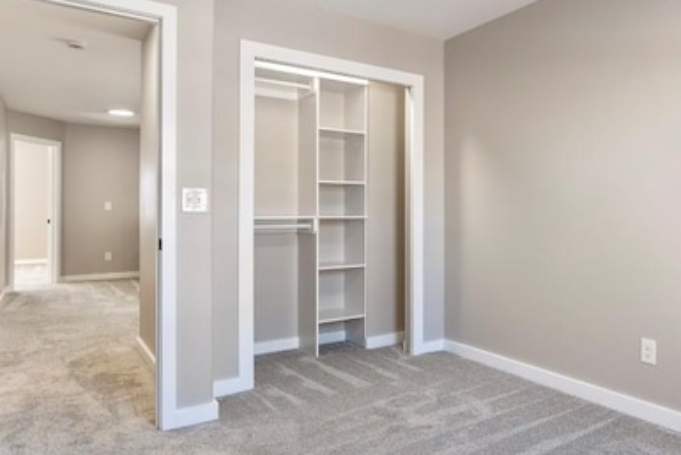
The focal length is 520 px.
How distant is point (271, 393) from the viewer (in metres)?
3.31

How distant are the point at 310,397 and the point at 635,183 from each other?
2.25 metres

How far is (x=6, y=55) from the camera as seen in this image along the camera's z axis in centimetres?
499

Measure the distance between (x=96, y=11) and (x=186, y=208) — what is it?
3.41 ft

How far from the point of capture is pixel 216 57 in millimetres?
3269

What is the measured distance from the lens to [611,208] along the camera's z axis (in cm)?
277

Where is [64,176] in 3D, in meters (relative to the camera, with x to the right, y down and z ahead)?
(-4.09, -0.79, 8.70)

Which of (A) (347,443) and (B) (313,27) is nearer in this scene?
(A) (347,443)

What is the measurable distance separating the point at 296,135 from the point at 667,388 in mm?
3304

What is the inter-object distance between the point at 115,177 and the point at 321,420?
7375mm

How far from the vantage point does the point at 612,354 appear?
278 cm

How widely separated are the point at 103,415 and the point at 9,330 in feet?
9.40

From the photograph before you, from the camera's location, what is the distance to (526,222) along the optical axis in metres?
3.35

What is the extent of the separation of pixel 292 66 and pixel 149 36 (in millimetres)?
929

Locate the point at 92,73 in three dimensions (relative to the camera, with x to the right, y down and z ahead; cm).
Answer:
(-232, -149, 544)

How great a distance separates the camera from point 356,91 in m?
4.34

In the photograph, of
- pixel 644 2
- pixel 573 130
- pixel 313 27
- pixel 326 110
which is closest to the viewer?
pixel 644 2

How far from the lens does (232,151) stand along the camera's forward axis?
11.0 ft

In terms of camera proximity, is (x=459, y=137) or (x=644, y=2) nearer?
(x=644, y=2)

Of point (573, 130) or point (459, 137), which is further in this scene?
point (459, 137)

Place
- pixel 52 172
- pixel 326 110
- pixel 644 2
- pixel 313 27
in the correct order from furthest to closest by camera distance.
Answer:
pixel 52 172, pixel 326 110, pixel 313 27, pixel 644 2

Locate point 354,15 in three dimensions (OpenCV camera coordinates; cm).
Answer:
(12, -150, 366)

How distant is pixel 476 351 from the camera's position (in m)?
3.80
